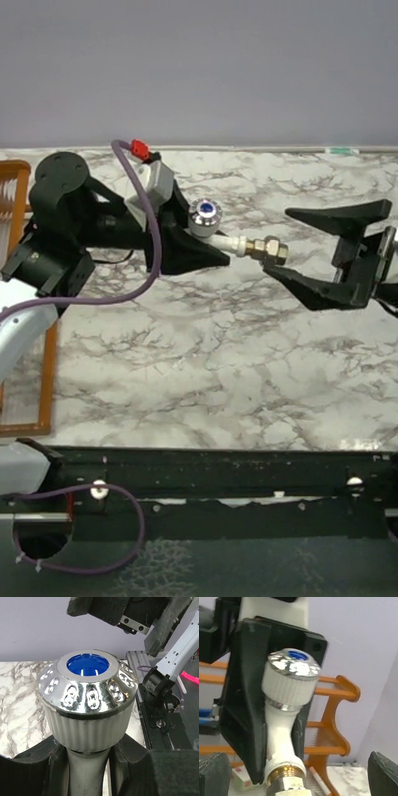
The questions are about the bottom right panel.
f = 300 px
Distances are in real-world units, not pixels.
Straight-line distance, the point at x=382, y=743 to the point at x=200, y=640: 0.76 m.
distance from the point at x=285, y=653 to the point at x=350, y=731 is roughly 0.83 m
In this image, the point at x=285, y=653 is behind the point at x=283, y=779 by roughly 0.04 m.
The segment joining the point at x=283, y=779 and the point at x=315, y=758 has a length of 0.70 m.
